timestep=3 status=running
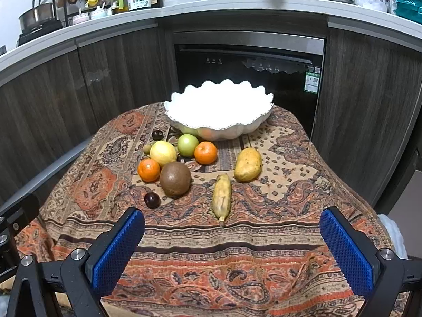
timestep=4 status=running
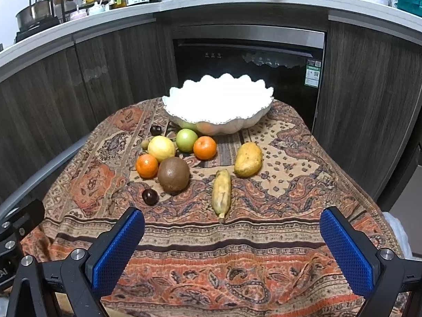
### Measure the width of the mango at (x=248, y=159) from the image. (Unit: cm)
5

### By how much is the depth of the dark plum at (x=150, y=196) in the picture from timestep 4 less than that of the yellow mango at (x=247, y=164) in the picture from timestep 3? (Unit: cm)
6

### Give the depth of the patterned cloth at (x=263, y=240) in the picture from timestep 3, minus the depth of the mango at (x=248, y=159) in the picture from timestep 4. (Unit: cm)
-9

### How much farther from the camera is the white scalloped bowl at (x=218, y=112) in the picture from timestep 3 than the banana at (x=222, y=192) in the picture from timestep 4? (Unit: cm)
28

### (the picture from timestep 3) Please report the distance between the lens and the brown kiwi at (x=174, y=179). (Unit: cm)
35

